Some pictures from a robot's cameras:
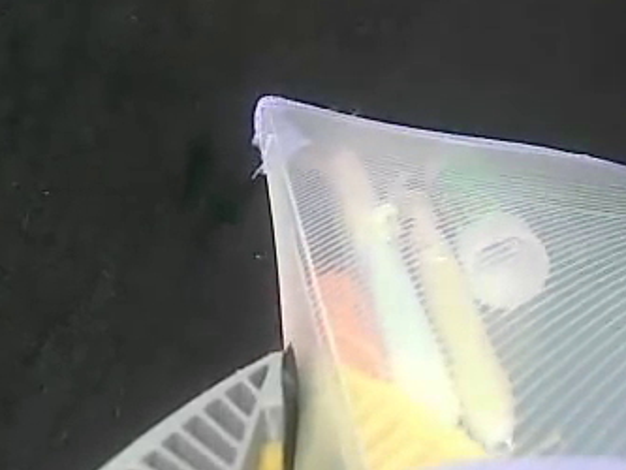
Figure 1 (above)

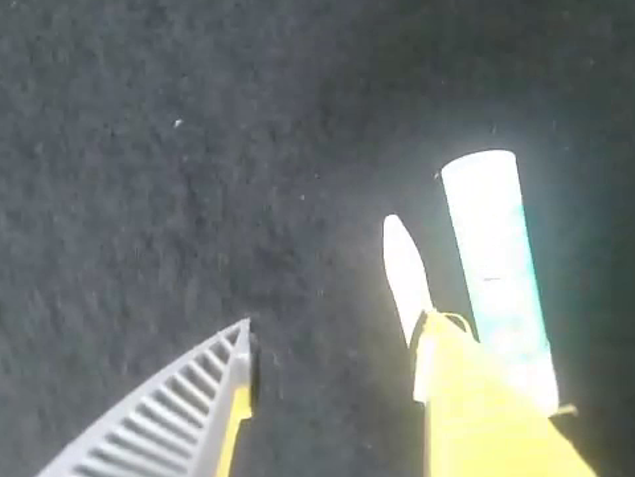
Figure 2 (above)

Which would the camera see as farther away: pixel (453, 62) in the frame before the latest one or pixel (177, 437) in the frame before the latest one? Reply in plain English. As for pixel (453, 62) in the frame before the latest one and pixel (177, 437) in the frame before the latest one, the farther away is pixel (453, 62) in the frame before the latest one.
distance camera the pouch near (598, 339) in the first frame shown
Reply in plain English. The pouch near (598, 339) in the first frame shown appears at a camera distance of 0.191 metres.
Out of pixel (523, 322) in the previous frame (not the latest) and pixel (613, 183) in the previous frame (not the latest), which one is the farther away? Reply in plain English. Of pixel (523, 322) in the previous frame (not the latest) and pixel (613, 183) in the previous frame (not the latest), the one with the larger depth is pixel (613, 183) in the previous frame (not the latest).
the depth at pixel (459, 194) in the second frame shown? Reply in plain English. Measured from the camera, pixel (459, 194) in the second frame shown is 0.165 metres away.
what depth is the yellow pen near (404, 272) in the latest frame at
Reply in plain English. Judging by eye, the yellow pen near (404, 272) in the latest frame is 0.185 metres from the camera.
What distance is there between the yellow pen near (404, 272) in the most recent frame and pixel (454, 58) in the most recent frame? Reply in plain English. The segment joining the yellow pen near (404, 272) in the most recent frame and pixel (454, 58) in the most recent frame has a length of 0.064 metres.
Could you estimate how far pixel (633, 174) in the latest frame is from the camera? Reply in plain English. The z-distance from the camera to pixel (633, 174) in the latest frame is 0.173 metres.
